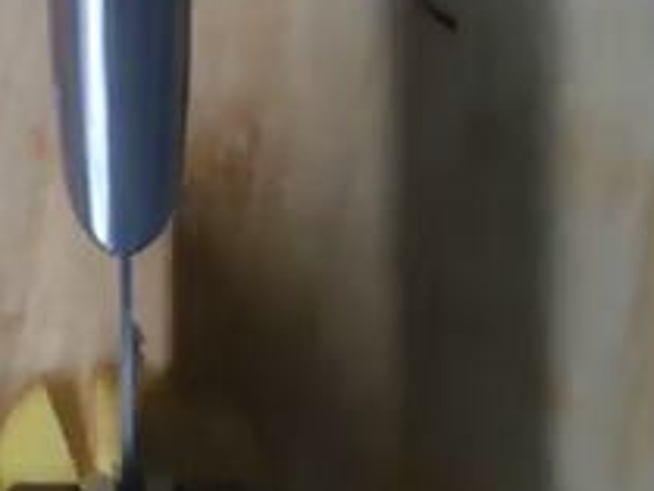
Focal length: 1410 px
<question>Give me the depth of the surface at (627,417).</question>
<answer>Looks like 296 mm.</answer>
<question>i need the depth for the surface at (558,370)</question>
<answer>294 mm from the camera.</answer>
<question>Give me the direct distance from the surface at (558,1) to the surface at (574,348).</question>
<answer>They're about 69 mm apart.</answer>
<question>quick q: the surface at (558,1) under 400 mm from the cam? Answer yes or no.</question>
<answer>Yes</answer>
